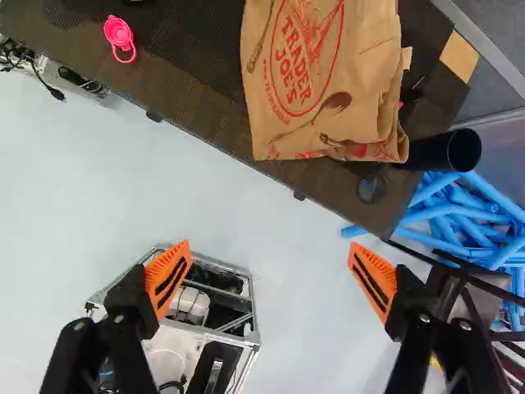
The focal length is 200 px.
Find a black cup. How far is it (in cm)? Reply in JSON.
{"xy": [436, 148], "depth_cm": 39.9}
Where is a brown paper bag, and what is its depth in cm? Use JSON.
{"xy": [321, 61], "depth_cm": 27.3}
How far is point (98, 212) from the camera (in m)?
1.03
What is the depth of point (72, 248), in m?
1.03
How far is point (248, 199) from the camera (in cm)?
113.0
